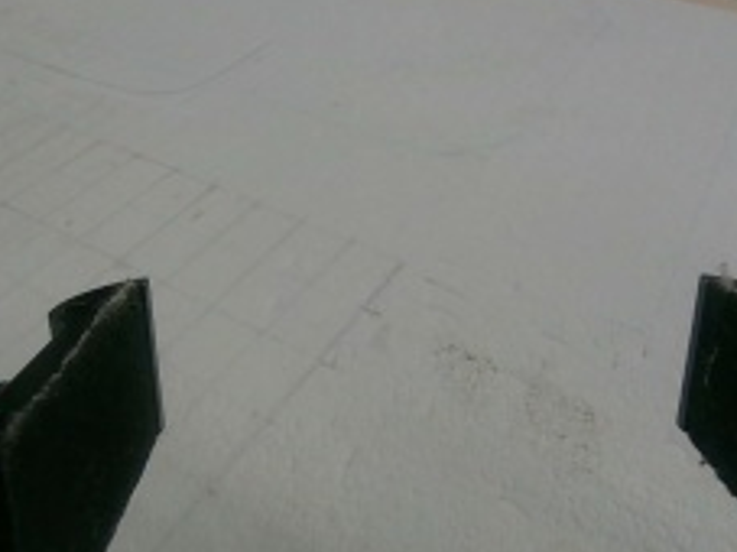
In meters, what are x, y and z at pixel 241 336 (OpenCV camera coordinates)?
(-0.037, 0.017, 0.203)

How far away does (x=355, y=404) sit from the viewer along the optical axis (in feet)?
0.612

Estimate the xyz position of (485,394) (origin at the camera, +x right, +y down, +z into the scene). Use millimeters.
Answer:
(31, 32, 190)

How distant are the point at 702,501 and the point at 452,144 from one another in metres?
0.159

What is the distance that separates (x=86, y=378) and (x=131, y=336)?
0.015m

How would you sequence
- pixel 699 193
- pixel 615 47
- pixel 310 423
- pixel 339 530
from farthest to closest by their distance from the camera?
pixel 615 47, pixel 699 193, pixel 310 423, pixel 339 530

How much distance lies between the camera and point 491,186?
258 mm

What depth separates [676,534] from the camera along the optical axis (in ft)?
0.531

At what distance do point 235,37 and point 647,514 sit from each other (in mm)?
281

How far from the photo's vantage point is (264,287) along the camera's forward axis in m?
0.218

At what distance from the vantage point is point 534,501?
167mm

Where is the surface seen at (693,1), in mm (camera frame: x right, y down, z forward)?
(173, -146, 383)

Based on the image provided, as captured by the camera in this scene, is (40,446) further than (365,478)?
No

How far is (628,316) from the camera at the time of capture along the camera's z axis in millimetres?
212

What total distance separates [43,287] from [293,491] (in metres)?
0.108

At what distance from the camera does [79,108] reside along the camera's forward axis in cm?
29.6

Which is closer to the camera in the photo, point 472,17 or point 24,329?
point 24,329

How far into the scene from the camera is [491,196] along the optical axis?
25.4cm

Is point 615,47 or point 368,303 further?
point 615,47

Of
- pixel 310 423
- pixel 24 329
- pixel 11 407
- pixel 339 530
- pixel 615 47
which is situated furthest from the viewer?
pixel 615 47

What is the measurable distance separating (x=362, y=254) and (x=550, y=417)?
80 mm

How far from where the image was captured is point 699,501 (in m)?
0.168

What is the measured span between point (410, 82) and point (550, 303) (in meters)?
0.141
